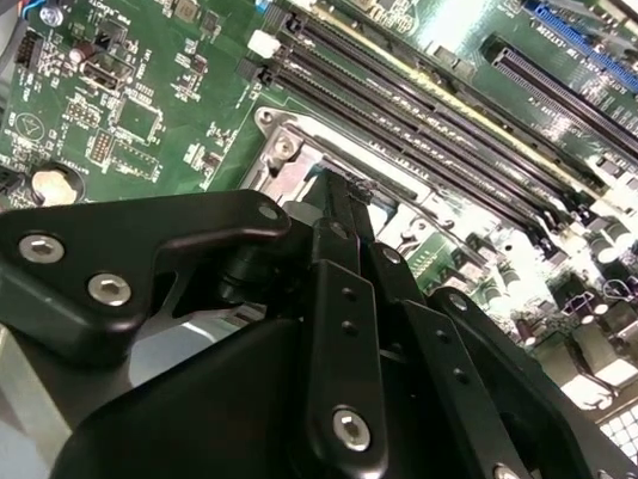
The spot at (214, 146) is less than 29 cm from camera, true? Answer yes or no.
Yes
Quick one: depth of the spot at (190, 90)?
18.5 cm
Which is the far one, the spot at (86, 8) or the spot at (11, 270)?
The spot at (86, 8)
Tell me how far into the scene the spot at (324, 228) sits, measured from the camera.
12.3 cm
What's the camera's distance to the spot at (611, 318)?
23.6 cm
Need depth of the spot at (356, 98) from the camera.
18.0 cm
